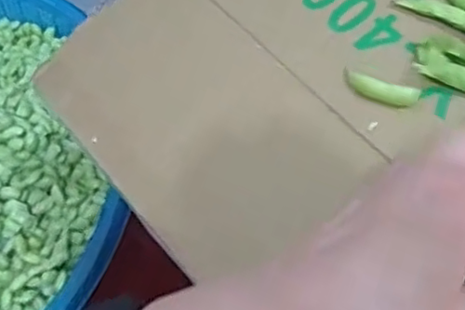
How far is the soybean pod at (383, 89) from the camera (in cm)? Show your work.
Endpoints: (344, 76), (421, 97)
Real span ≈ 4.6 cm
Apparent span = √((421 - 344)² + (97 - 76)²) = 80 px
Focal length ≈ 610 px
Distance from the camera = focal length × real span / apparent span = 610 × 4.6 / 80 = 35.1 cm
